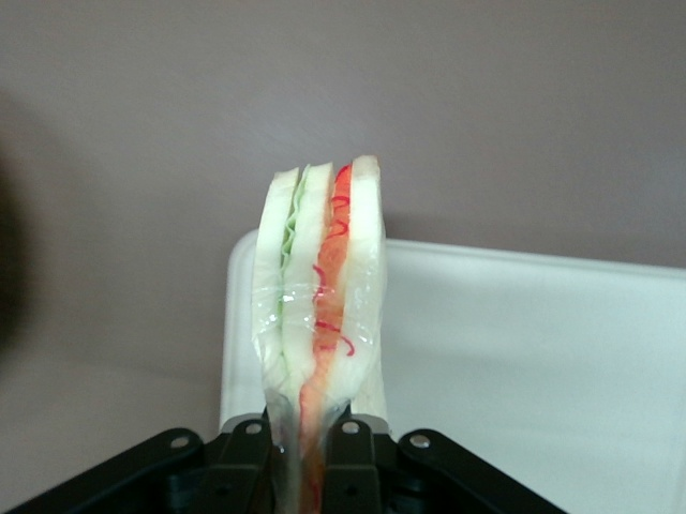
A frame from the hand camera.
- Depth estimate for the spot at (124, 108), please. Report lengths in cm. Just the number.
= 30.9
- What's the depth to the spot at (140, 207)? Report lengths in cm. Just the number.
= 31.8
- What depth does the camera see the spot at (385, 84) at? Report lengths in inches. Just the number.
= 11.8
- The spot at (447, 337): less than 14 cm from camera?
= nope
